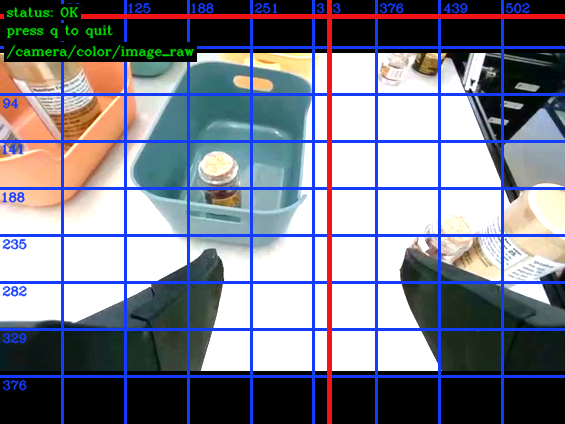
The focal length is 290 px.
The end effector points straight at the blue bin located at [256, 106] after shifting 0.05 meters left and 0.06 meters up.
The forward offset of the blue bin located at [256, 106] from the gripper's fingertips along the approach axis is 0.29 meters.
